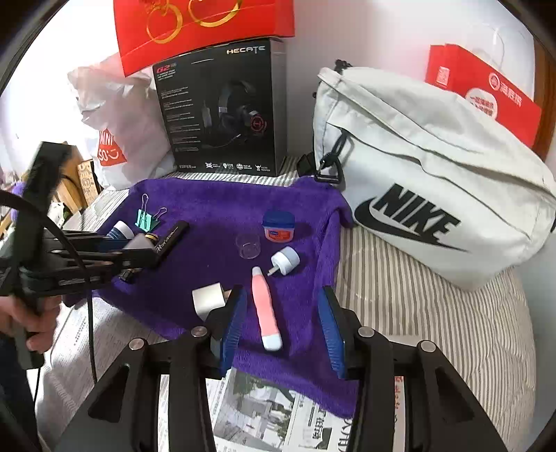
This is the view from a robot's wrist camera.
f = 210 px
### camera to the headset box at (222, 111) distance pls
284 mm.

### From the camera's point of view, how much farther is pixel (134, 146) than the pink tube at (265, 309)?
107 mm.

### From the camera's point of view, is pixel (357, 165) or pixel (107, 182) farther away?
Pixel (107, 182).

